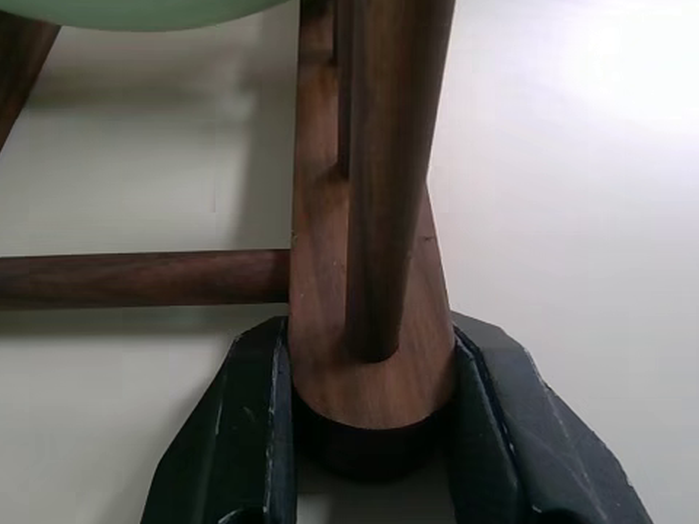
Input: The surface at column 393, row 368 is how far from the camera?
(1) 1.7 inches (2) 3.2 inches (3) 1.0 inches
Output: (2) 3.2 inches
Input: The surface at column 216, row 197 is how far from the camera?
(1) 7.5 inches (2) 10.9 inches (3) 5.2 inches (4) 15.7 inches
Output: (3) 5.2 inches
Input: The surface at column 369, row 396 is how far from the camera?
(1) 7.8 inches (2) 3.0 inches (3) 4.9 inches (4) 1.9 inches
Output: (2) 3.0 inches
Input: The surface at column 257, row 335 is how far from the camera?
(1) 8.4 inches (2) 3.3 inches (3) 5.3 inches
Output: (2) 3.3 inches
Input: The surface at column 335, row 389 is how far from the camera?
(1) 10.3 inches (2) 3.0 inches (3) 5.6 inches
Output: (2) 3.0 inches
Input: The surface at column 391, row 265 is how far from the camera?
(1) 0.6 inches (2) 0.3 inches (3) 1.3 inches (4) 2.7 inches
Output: (4) 2.7 inches
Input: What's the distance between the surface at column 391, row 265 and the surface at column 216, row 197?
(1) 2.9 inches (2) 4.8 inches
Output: (1) 2.9 inches
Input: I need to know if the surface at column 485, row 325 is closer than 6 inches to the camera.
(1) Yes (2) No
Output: (1) Yes
